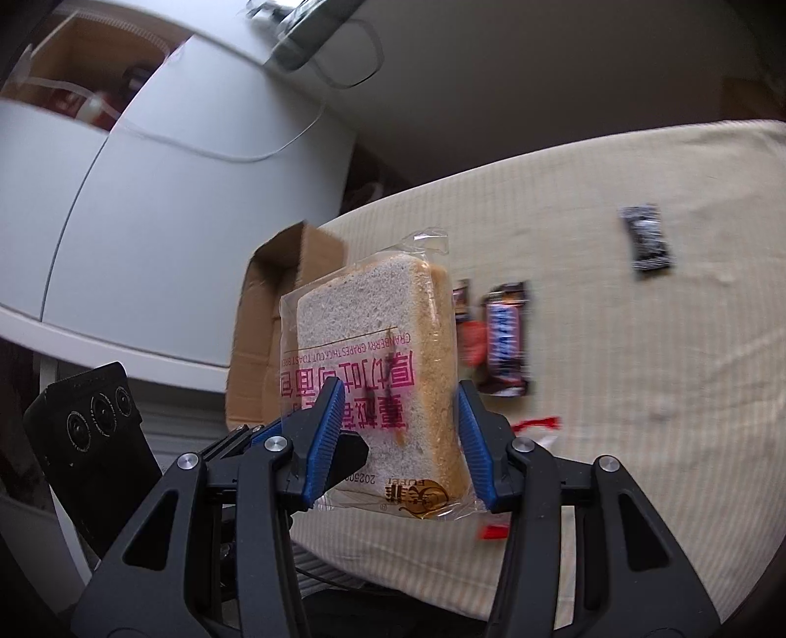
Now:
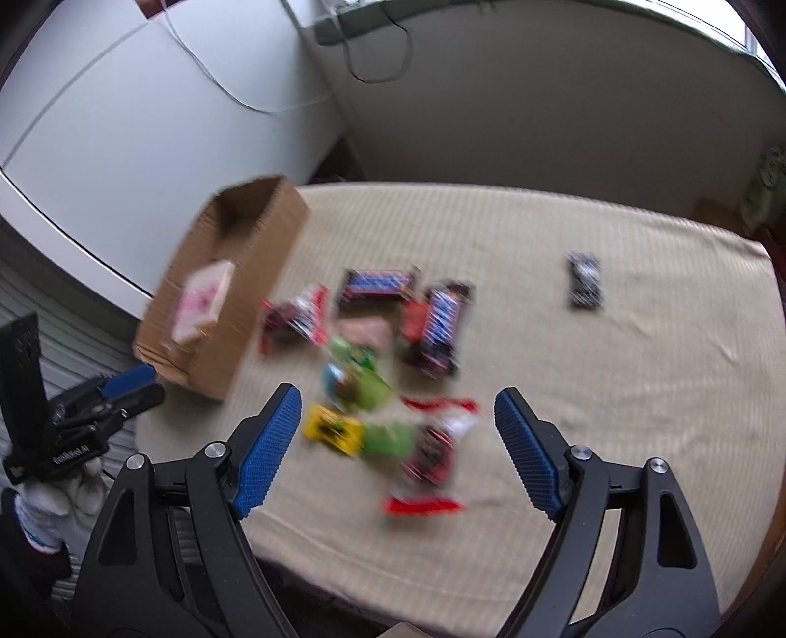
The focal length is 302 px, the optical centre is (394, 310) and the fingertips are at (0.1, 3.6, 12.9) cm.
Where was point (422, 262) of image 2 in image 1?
[470, 269]
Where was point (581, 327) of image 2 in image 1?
[656, 296]
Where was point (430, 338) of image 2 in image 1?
[495, 356]
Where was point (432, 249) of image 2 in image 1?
[475, 250]
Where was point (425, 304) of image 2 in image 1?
[483, 319]
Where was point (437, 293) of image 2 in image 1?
[490, 303]
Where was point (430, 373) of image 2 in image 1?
[504, 393]
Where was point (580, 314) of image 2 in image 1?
[651, 280]
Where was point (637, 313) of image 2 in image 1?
[713, 259]
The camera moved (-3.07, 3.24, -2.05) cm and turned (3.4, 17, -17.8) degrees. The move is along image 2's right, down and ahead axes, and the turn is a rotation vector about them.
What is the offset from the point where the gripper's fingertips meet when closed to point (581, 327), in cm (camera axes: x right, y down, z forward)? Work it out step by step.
Same point in image 1: (656, 296)
Lens distortion: too large to triangulate
Estimated depth ~ 20.1 cm
Right of the camera ~ 14.5 cm
Down from the camera ~ 1.3 cm
From the fingertips = (right, down, depth) - fingertips = (14.5, 1.3, 20.1) - (0.1, 3.6, 12.9) = (14.4, -2.3, 7.2) cm
Between the fingers? no
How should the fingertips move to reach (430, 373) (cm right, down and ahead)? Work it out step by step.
Same point in image 1: (504, 393)
Lens distortion: too large to triangulate
Estimated depth ~ 21.1 cm
Right of the camera = (x - centre x) * depth / focal length = (430 - 394) * 21.1 / 302 = 2.5 cm
Down from the camera = (y - centre y) * depth / focal length = (373 - 310) * 21.1 / 302 = 4.4 cm
From the fingertips = (right, down, depth) - fingertips = (2.5, 4.4, 21.1) - (0.1, 3.6, 12.9) = (2.4, 0.8, 8.2) cm
Between the fingers? no
